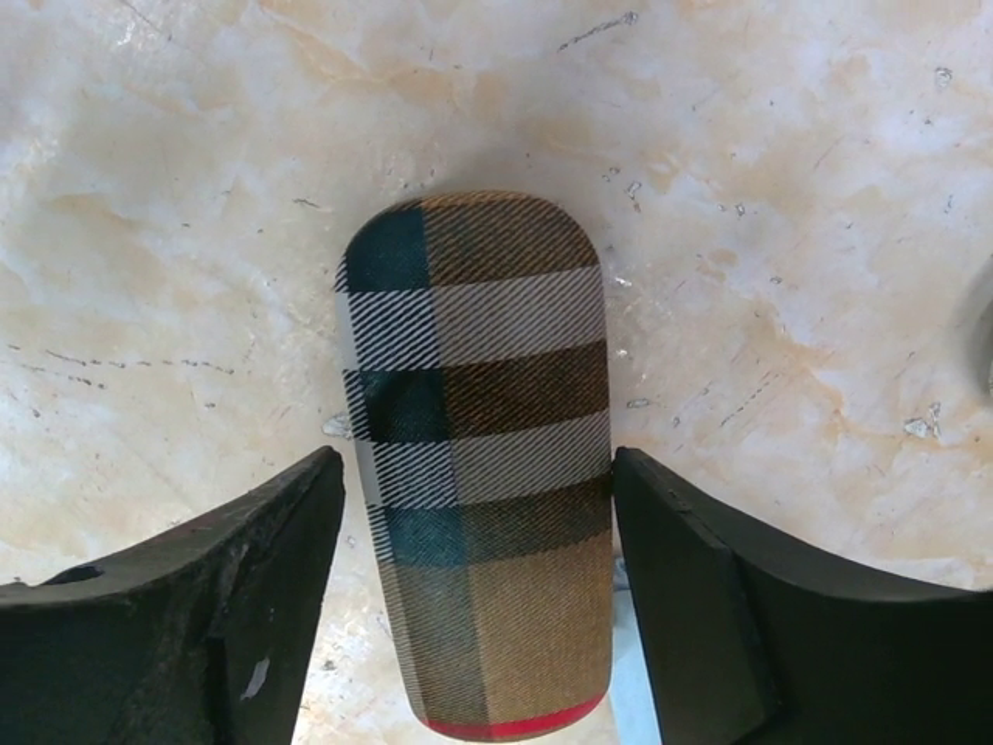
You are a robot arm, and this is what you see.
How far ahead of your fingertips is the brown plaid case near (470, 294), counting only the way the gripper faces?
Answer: Roughly 12mm
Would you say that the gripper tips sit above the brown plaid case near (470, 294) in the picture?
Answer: No
